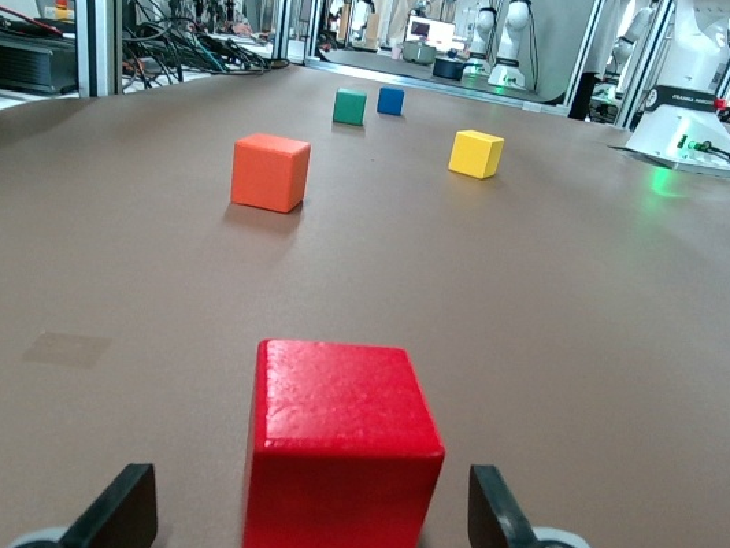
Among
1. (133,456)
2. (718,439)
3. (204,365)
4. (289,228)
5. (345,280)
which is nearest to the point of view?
(133,456)

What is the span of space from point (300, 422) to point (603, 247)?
0.441m

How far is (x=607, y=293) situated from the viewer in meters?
0.395

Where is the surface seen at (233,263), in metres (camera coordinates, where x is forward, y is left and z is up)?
(0.322, 0.080, 0.006)

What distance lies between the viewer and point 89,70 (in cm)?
64.8

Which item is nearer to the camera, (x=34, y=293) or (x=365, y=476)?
(x=365, y=476)

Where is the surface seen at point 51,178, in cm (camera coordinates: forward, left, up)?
(39.5, 24.0, 7.3)

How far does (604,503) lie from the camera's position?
197mm

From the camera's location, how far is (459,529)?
17.3 cm

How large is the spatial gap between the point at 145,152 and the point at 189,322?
31.5 cm

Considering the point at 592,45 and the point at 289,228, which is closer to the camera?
the point at 289,228

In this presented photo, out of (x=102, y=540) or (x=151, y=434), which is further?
(x=151, y=434)

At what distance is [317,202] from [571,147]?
84.7 centimetres

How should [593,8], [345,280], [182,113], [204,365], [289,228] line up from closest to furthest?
[204,365] < [345,280] < [289,228] < [182,113] < [593,8]

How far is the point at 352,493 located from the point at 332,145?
603 mm

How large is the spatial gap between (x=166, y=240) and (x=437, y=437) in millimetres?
252

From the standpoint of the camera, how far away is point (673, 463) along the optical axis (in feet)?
0.741

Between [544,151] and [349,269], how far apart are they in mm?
785

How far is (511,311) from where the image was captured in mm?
335

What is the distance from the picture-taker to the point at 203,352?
0.234 metres

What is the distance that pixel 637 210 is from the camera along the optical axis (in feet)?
2.244

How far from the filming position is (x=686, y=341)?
13.48 inches

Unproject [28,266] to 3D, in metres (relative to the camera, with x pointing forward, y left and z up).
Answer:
(0.271, 0.177, 0.004)
